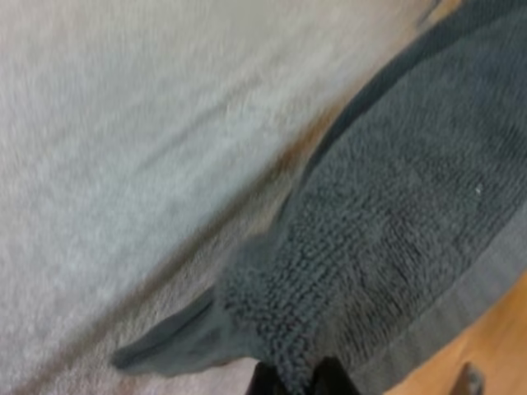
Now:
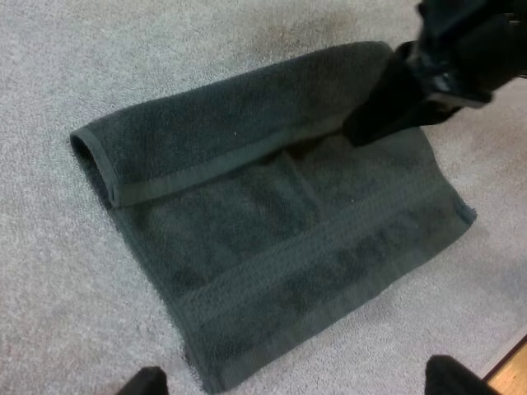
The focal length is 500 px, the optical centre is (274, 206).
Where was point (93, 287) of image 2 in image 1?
out of view
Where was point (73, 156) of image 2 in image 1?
out of view
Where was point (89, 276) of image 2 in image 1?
out of view
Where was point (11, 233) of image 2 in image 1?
out of view
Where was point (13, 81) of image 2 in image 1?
out of view
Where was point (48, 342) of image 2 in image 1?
out of view
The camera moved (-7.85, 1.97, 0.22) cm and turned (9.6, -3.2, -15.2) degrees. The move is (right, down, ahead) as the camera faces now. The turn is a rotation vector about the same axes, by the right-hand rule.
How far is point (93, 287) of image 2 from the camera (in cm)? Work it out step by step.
Match in image 1: out of view, so can't triangulate
Depth ~ 29.5 cm
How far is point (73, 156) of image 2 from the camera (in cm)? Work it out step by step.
Match in image 1: out of view, so can't triangulate
Depth ~ 30.8 cm
